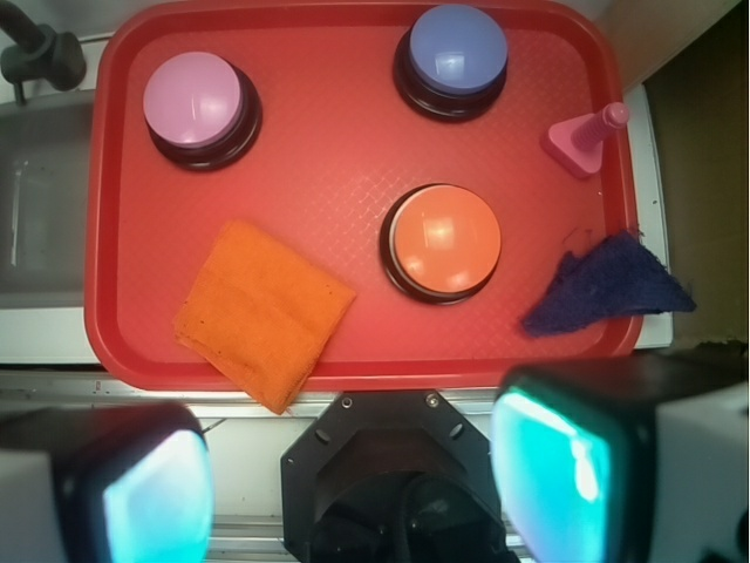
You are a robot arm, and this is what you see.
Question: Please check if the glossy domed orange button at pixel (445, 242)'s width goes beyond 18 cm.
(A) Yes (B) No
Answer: (B)

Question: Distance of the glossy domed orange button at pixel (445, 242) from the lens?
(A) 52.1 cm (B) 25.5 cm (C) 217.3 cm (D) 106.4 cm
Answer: (B)

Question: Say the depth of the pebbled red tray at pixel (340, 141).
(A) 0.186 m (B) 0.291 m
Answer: (B)

